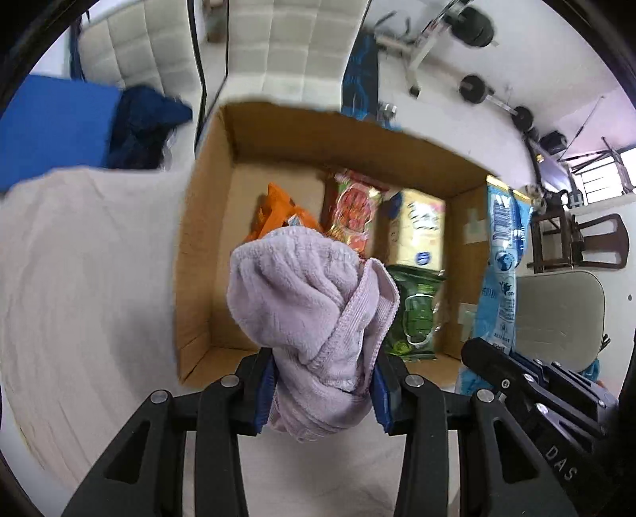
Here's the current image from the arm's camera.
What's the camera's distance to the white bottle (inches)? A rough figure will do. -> This photo doesn't show any white bottle.
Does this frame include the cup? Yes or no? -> no
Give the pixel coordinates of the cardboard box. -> (199, 255)
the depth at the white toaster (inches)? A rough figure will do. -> No white toaster in view, so I can't say.
